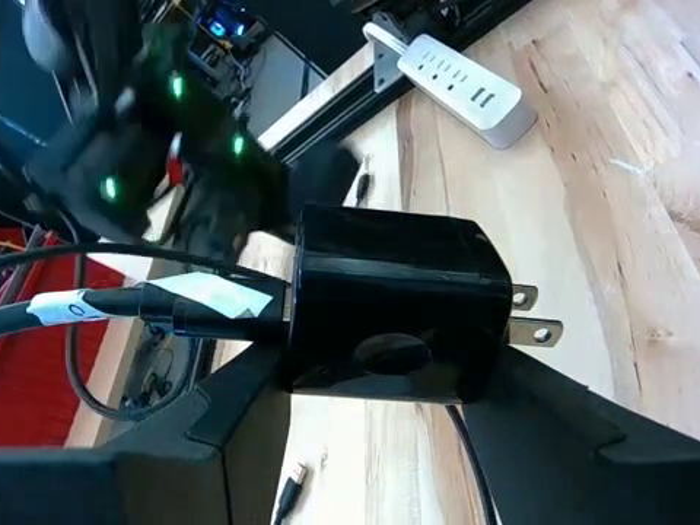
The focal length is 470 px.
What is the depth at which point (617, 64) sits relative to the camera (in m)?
0.358

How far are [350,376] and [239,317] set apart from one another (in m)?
0.026

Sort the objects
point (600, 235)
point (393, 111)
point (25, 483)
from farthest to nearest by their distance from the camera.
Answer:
point (393, 111) > point (600, 235) > point (25, 483)

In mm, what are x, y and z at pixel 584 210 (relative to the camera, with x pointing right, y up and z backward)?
(155, 34, -319)

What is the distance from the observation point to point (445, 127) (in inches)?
18.49

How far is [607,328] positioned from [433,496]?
14.5 centimetres

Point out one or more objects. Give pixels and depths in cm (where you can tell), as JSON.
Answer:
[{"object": "charger block", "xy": [358, 371], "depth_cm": 9.1}, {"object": "white label", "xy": [66, 306], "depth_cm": 9.9}, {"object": "black wall charger", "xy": [394, 292], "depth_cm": 8.5}, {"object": "prongs", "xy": [534, 333]}]

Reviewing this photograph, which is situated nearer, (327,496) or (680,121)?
(680,121)

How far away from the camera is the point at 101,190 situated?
274 mm

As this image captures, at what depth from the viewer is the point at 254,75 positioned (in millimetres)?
4383

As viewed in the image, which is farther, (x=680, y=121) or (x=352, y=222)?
(x=680, y=121)

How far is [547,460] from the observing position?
0.070m

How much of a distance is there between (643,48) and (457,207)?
173 millimetres

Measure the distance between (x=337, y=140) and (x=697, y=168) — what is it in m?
0.411

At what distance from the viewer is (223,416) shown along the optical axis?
65 mm

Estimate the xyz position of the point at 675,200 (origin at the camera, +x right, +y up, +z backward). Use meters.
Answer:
(0.190, 0.036, -0.281)

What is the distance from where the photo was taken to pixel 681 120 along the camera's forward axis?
0.302 metres

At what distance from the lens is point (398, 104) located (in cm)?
55.2
